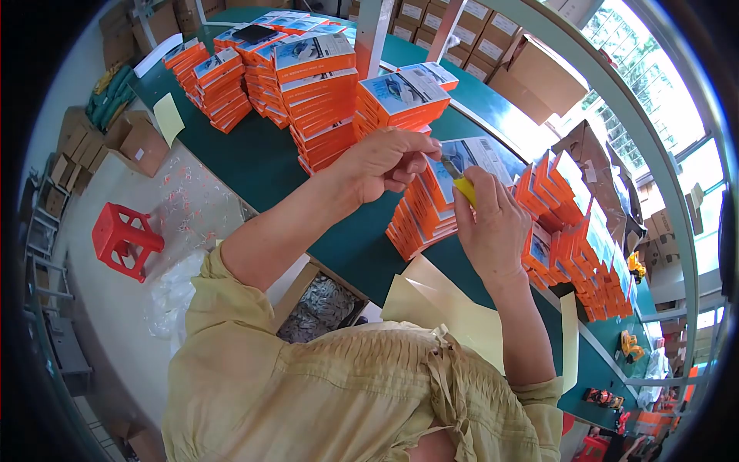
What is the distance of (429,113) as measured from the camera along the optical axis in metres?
0.35

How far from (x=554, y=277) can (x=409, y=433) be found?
64.4 centimetres

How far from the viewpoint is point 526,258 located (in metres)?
0.54

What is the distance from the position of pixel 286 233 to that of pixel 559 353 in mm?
944

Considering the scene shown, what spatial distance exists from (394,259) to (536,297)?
49.7 cm

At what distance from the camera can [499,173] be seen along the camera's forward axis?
301mm

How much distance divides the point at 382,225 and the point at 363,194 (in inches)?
14.24

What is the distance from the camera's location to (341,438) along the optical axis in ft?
0.41

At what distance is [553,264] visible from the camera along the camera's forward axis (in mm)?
526

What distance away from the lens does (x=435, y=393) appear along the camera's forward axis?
187 millimetres

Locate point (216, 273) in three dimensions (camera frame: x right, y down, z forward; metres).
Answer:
(-0.178, 0.035, 0.213)

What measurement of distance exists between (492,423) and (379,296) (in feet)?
1.37

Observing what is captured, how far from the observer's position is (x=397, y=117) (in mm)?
310

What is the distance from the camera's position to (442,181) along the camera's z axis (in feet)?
0.94

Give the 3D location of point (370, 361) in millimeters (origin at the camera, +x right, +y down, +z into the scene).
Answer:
(-7, 118, 212)

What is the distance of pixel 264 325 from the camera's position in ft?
0.67

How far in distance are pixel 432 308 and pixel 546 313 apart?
43.6cm

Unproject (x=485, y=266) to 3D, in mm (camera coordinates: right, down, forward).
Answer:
(112, 25, 228)
